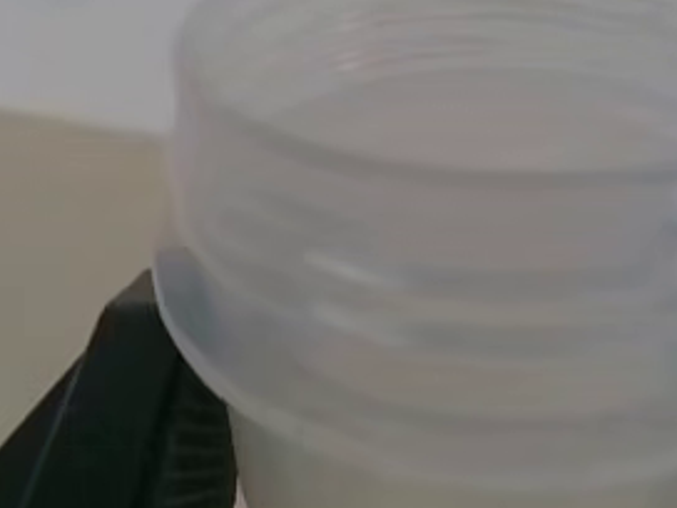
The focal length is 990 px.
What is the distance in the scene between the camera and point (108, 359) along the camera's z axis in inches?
2.77

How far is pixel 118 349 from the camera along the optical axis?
0.232 ft

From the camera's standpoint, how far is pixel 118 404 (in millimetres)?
67

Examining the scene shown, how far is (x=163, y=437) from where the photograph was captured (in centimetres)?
6.5
